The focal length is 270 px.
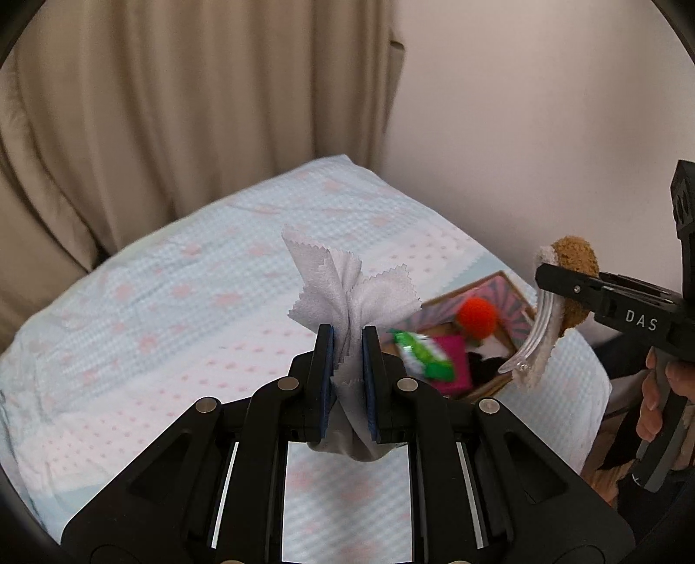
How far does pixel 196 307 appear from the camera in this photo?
50.0cm

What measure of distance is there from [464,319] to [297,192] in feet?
1.719

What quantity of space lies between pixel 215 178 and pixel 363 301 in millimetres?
760

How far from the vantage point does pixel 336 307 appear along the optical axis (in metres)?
0.126

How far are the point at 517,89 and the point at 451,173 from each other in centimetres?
34.7

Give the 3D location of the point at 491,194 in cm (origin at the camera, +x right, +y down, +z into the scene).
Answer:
(39.6, -21.2, 64.9)

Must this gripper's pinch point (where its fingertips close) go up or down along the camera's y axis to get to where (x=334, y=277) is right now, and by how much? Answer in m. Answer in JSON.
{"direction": "up", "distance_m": 0.032}

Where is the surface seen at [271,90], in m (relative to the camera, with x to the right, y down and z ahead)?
(-0.216, -0.504, 0.605)

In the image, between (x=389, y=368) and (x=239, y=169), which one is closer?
(x=389, y=368)

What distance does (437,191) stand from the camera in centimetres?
81.3

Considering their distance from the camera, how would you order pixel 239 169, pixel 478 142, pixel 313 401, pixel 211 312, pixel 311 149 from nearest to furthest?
pixel 313 401 < pixel 211 312 < pixel 478 142 < pixel 239 169 < pixel 311 149

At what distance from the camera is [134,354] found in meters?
0.411

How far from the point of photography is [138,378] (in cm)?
38.1

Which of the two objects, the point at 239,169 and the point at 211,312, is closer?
the point at 211,312

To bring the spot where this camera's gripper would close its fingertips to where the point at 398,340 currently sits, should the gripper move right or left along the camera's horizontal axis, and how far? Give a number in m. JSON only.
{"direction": "right", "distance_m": 0.074}

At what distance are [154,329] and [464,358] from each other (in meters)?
0.607

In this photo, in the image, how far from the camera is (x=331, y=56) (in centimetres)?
62.3

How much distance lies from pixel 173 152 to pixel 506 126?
0.855m

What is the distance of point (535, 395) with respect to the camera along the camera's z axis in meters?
0.363

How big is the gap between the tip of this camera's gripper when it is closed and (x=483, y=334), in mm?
361

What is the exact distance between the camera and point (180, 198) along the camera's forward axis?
66.2cm

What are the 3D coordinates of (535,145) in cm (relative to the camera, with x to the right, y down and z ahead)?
(43.9, -29.3, 46.5)

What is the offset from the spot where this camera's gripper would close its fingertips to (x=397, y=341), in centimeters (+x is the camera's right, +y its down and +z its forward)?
(7.4, 7.0, 25.5)

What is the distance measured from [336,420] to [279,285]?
460mm

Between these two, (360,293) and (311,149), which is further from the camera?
(311,149)

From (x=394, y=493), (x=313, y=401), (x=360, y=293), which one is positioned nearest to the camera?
(x=313, y=401)

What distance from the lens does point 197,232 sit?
23.07 inches
